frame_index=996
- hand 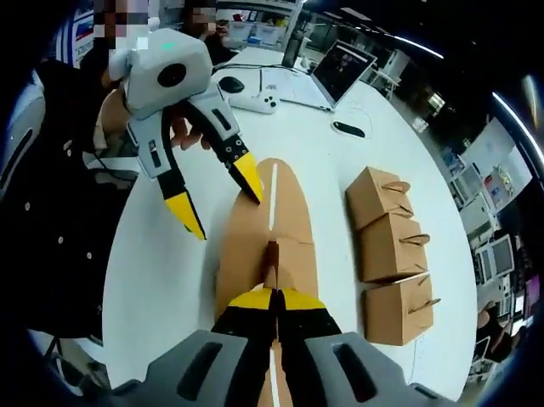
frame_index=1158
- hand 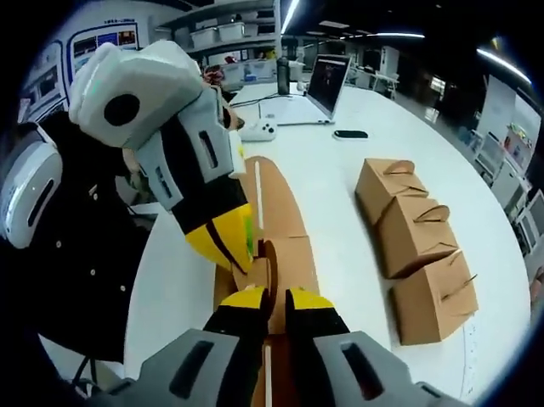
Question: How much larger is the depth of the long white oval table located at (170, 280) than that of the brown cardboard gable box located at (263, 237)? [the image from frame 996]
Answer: 1.0 inches

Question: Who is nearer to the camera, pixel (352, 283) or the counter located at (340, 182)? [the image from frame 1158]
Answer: pixel (352, 283)

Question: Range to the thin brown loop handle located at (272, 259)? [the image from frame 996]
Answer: 5.4 inches

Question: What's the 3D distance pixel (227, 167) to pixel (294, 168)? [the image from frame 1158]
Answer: 11.9 inches

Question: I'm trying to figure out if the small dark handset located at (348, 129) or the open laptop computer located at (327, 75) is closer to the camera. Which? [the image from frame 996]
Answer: the small dark handset

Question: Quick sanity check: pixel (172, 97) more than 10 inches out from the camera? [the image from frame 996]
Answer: no

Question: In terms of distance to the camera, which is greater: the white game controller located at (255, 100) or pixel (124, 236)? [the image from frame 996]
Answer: the white game controller located at (255, 100)

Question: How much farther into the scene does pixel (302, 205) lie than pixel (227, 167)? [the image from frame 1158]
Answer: 8.5 inches

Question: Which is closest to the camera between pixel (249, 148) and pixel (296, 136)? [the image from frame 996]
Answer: pixel (249, 148)

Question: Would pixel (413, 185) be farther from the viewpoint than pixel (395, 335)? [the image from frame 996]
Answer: yes

